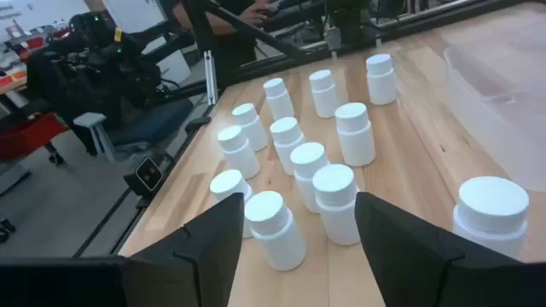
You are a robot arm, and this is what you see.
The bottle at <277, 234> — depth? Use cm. It's roughly 23 centimetres from the lens.
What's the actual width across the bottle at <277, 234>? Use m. Around 0.04 metres, I'd say.
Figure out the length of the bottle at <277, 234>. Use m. Probably 0.08 metres.
